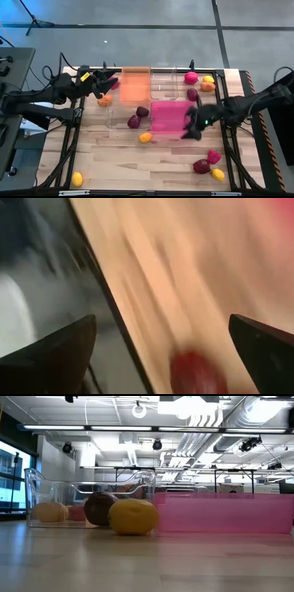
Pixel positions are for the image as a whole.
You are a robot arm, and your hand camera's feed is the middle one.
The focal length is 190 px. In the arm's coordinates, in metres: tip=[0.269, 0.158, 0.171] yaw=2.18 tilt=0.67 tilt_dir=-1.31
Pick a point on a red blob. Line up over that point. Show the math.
Red blob: at (194, 373)
Spot straight below the gripper: (237, 289)
Offset right in the picture ≈ -0.057 m
Offset up in the picture ≈ -0.146 m
Picture right, in the arm's axes = (cos(yaw), sin(yaw)) = (cos(2.18), sin(2.18)) = (-0.572, 0.820)
Picture up, in the arm's axes = (-sin(yaw), cos(yaw)) = (-0.820, -0.572)
Move = offset right × picture right + offset up × picture up = -0.057 × (-0.572, 0.820) + (-0.146) × (-0.820, -0.572) = (0.152, 0.037) m
New position = tip + move = (0.269, 0.158) + (0.152, 0.037) = (0.421, 0.195) m
Length of the move = √(0.152² + 0.037²) = 0.156 m
Lined up before the move (within 0.02 m)? 0.156 ≥ 0.02, so no
